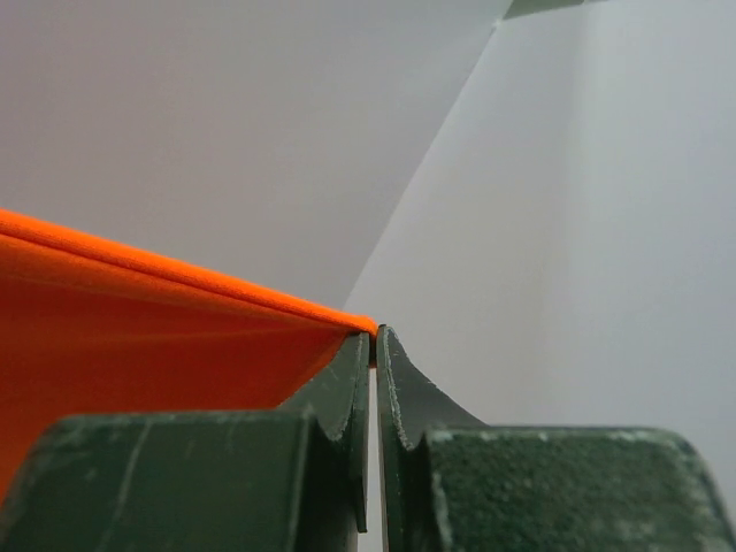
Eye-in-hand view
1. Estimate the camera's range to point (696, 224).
~35.3 centimetres
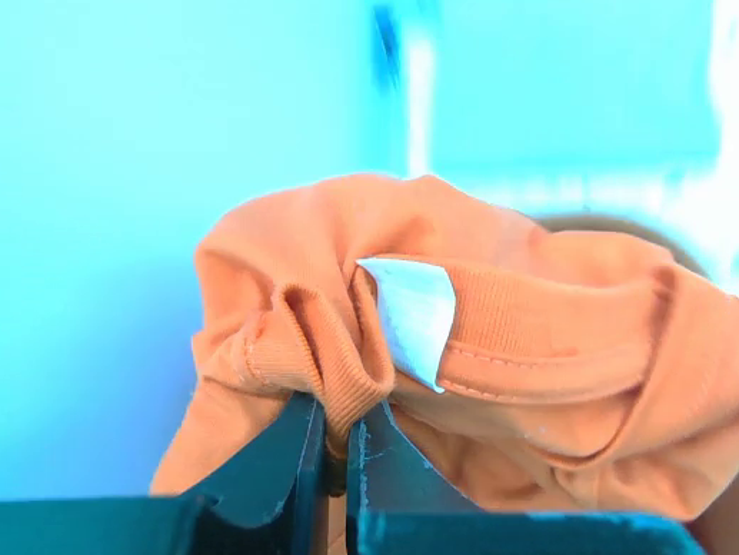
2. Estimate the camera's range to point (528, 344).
~14.3 centimetres
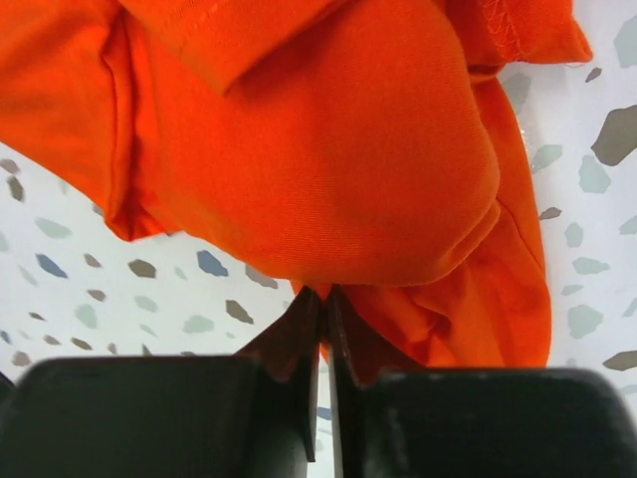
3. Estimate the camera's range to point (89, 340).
~25.3 centimetres
